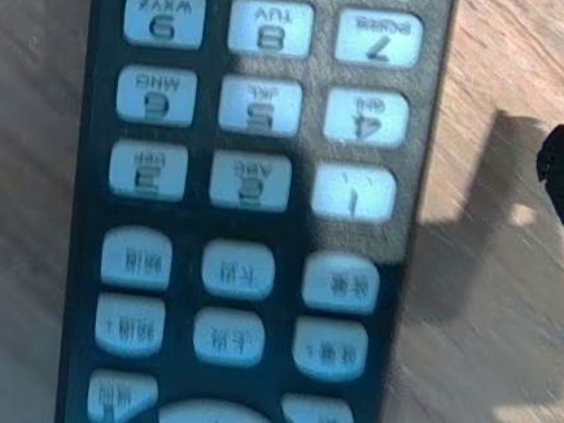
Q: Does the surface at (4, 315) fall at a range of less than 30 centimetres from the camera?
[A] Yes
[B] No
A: [A]
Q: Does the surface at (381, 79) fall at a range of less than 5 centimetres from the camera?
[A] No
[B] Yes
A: [A]
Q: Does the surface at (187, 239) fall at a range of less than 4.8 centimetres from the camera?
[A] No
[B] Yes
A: [A]
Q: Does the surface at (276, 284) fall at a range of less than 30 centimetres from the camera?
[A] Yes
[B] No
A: [A]
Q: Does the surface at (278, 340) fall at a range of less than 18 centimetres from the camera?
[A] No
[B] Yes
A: [B]
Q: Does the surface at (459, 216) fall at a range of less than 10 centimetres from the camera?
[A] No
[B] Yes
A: [A]
